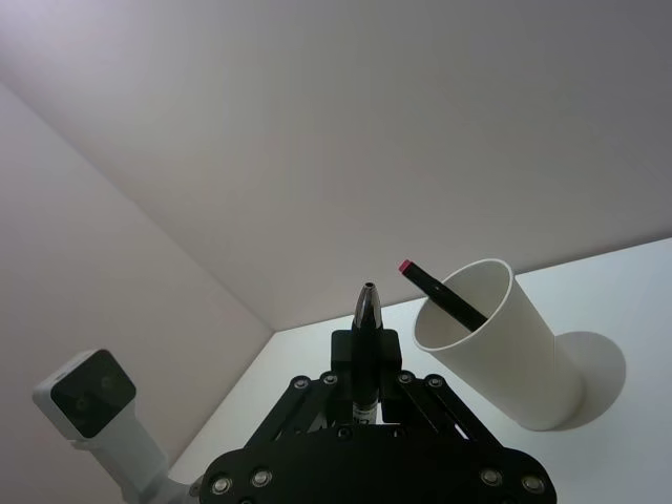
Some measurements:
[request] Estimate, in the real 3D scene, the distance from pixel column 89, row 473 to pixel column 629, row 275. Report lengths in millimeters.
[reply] It comes to 919 mm.
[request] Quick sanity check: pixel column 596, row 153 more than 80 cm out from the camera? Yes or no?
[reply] no
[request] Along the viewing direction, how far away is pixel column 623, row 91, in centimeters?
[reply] Estimated at 30.7 cm.
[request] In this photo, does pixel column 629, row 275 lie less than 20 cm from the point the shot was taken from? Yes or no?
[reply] no
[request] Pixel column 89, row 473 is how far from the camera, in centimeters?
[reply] I'd estimate 76.6 cm.
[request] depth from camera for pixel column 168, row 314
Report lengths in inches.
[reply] The camera is 36.6 in from pixel column 168, row 314.
